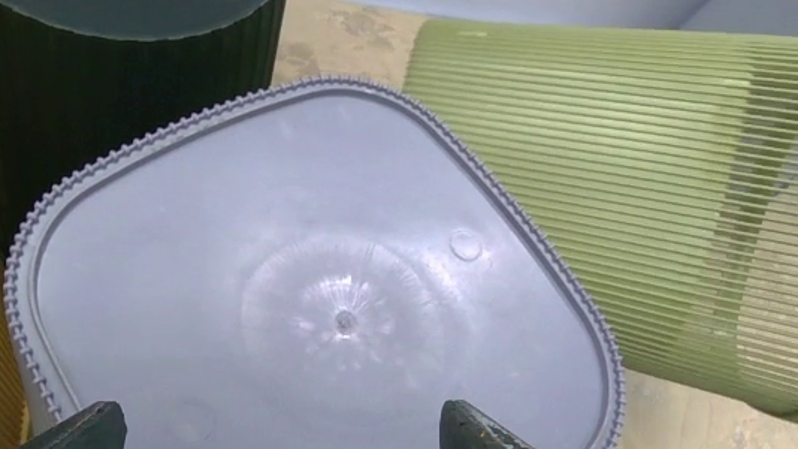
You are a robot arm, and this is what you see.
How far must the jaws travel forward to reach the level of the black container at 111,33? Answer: Approximately 20.3 cm.
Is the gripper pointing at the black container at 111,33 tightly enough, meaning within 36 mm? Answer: No.
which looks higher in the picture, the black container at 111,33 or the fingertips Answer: The black container at 111,33.
